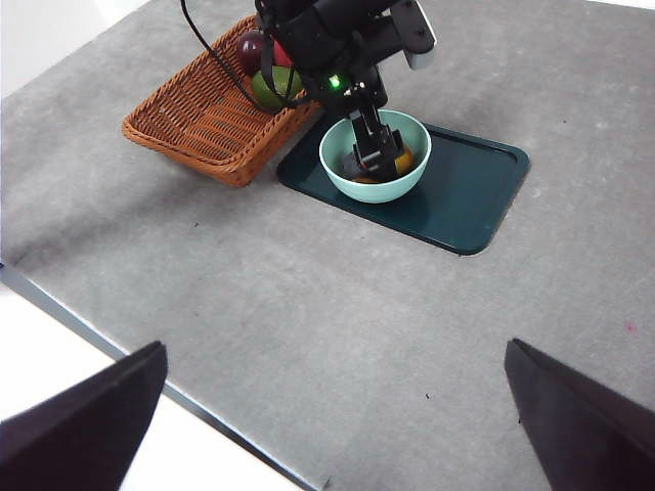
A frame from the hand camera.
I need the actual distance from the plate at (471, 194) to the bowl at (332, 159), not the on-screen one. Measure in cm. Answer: around 15.9 centimeters
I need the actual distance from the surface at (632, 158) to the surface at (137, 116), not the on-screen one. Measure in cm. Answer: around 58.7 centimeters
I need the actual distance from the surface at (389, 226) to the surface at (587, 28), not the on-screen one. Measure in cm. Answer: around 45.6 centimeters
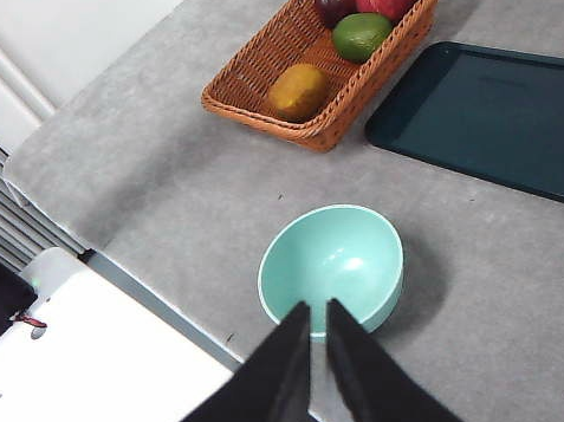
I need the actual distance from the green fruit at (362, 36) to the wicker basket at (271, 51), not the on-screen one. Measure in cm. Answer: around 12.9 centimeters
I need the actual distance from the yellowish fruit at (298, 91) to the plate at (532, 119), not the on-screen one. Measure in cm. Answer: around 23.9 centimeters
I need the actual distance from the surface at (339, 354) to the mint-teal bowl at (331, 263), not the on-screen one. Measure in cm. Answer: around 37.4 centimeters
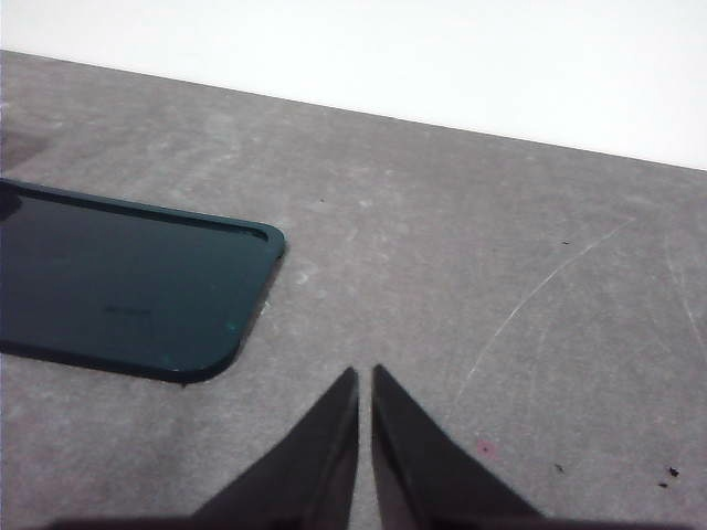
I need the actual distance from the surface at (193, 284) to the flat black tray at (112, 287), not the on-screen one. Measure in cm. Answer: around 4.8 centimeters
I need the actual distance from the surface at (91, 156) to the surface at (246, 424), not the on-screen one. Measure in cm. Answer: around 34.5 centimeters
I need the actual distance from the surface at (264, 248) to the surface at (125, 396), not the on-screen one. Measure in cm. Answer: around 15.0 centimeters
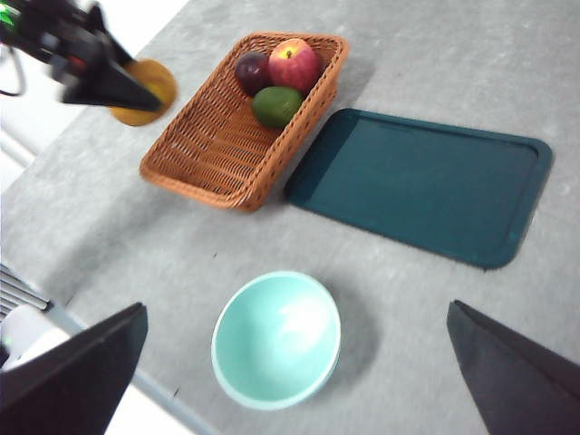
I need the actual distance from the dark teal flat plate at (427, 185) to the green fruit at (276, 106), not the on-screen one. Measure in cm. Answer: around 21.3 centimeters
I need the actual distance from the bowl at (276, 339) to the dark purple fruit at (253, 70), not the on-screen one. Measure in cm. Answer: around 36.6 centimeters
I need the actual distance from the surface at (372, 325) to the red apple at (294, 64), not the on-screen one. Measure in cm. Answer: around 34.2 centimeters
